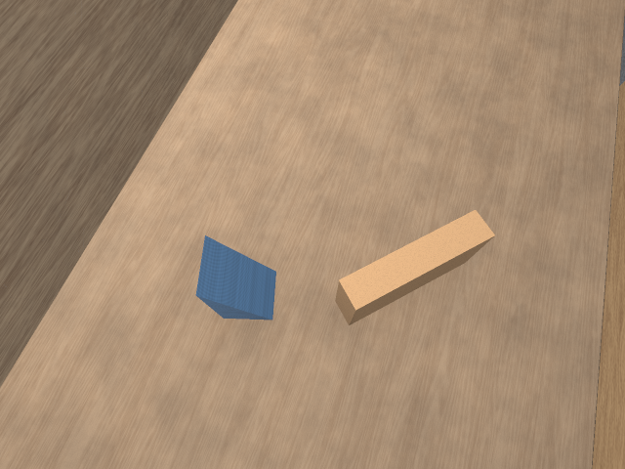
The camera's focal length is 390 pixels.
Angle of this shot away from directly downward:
23 deg
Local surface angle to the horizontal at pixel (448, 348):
0 deg
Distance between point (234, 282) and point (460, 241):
0.229m
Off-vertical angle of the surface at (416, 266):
90 deg
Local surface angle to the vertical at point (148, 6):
0 deg
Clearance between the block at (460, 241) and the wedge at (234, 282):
0.071m
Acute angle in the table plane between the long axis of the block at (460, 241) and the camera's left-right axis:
28 deg
